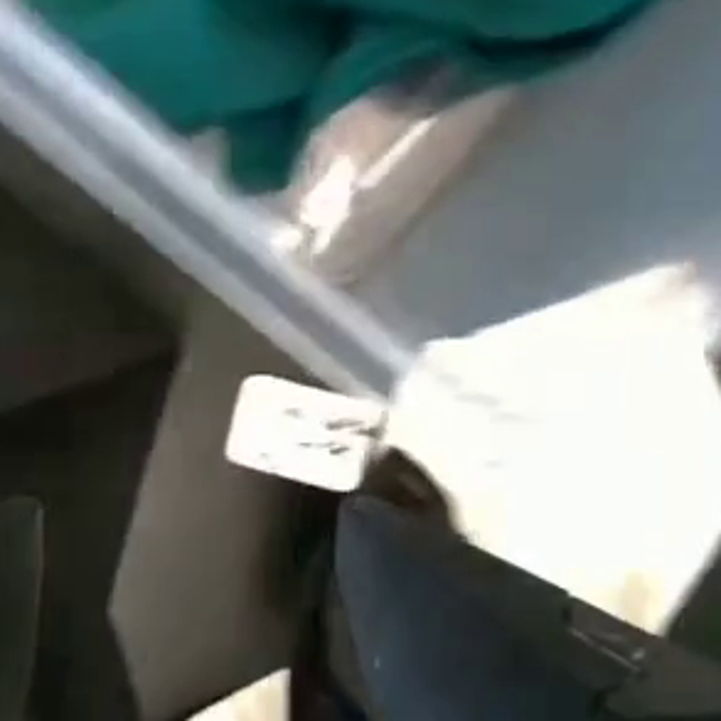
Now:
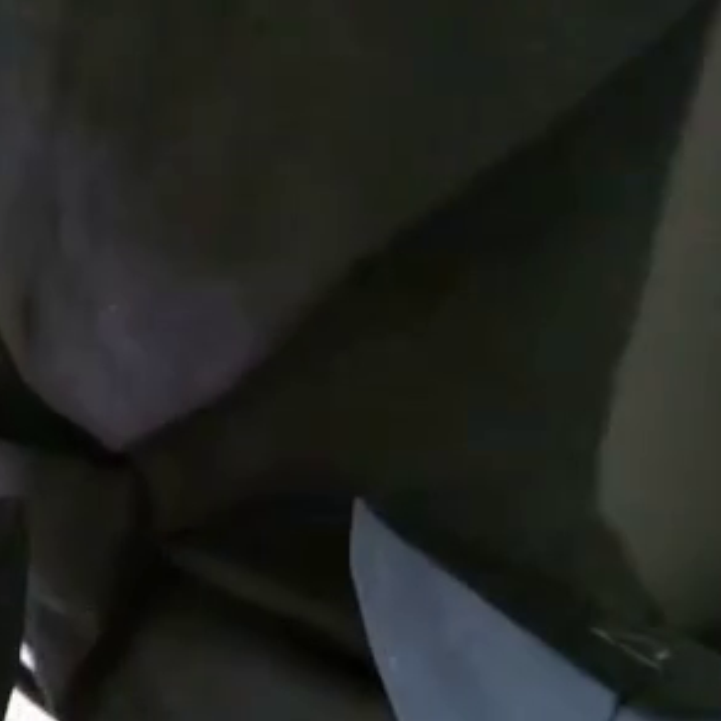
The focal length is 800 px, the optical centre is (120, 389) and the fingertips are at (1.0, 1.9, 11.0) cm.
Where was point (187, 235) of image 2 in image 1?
out of view
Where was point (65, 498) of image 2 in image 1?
out of view
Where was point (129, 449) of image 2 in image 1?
out of view
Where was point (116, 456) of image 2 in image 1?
out of view
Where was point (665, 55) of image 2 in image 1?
[148, 368]
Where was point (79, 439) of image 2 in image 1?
out of view
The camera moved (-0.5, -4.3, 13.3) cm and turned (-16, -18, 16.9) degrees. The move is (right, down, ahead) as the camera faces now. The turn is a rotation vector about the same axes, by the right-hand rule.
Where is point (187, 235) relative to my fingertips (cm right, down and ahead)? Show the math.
Match in image 1: out of view, so can't triangulate
Depth by eye: about 16.1 cm
Right of the camera = (x - centre x) * depth / focal length = (187 - 120) * 16.1 / 800 = 1.3 cm
Down from the camera = (y - centre y) * depth / focal length = (235 - 389) * 16.1 / 800 = -3.1 cm
Offset = (right, down, depth) - fingertips = (1.3, -3.1, 16.1) - (1.0, 1.9, 11.0) = (0.3, -5.0, 5.1) cm
Between the fingers? no
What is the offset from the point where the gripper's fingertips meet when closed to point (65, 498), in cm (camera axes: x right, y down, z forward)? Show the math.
Match in image 1: out of view, so can't triangulate
Depth by eye: about 18.8 cm
Right of the camera = (x - centre x) * depth / focal length = (65 - 120) * 18.8 / 800 = -1.3 cm
Down from the camera = (y - centre y) * depth / focal length = (498 - 389) * 18.8 / 800 = 2.6 cm
Offset = (right, down, depth) - fingertips = (-1.3, 2.6, 18.8) - (1.0, 1.9, 11.0) = (-2.3, 0.7, 7.8) cm
Between the fingers? no
